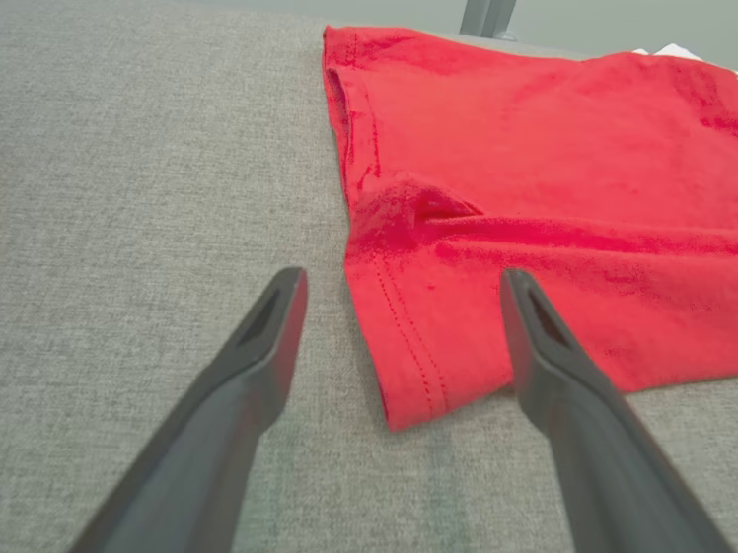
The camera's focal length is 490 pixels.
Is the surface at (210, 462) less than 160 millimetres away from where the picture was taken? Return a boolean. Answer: True
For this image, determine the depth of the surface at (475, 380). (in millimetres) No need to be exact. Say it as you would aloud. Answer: One hundred fifty-four millimetres.
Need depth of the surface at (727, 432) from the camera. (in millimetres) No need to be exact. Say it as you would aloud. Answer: One hundred sixty-three millimetres.
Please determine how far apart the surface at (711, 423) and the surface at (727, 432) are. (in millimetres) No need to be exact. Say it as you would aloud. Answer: Six millimetres.
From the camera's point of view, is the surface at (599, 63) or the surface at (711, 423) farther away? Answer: The surface at (599, 63).
